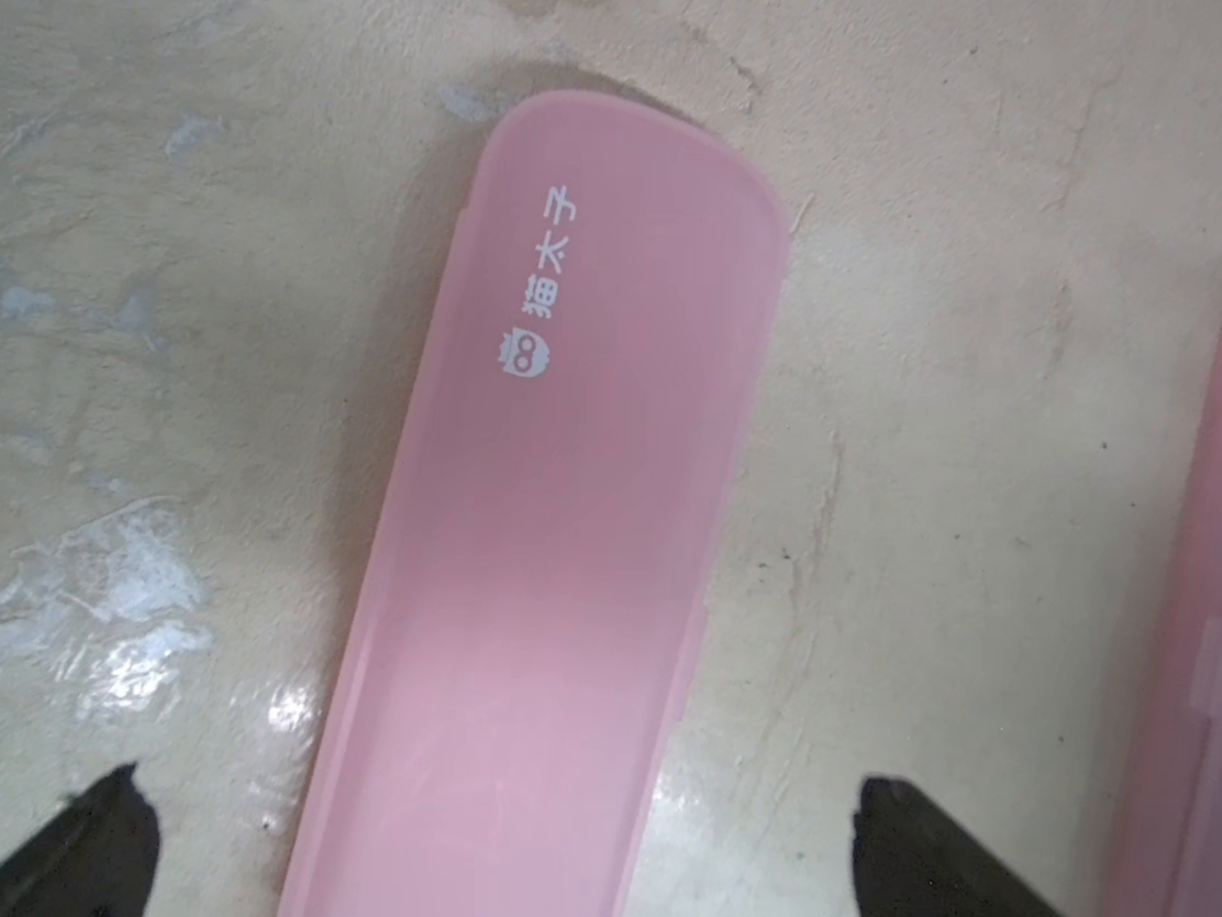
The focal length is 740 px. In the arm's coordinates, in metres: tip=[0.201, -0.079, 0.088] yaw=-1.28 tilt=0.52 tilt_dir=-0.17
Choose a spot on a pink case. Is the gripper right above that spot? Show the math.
Pink case: at (578, 418)
Spot straight below the gripper: (448, 655)
Offset right in the image ~ 0.028 m
Offset up in the image ~ 0.046 m
Image right, in the arm's axes = (cos(yaw), sin(yaw)) = (cos(-1.28), sin(-1.28)) = (0.287, -0.958)
Image up, in the arm's axes = (-sin(yaw), cos(yaw)) = (0.958, 0.287)
Move = offset right * image right + offset up * image up = 0.028 * (0.287, -0.958) + 0.046 * (0.958, 0.287) = (0.052, -0.014) m
Goal = tip + move = (0.201, -0.079) + (0.052, -0.014) = (0.253, -0.093) m
Distance to move = sqrt(0.052**2 + (-0.014)**2) = 0.054 m
Lined up (within 0.02 m)? 0.054 >= 0.02, so no
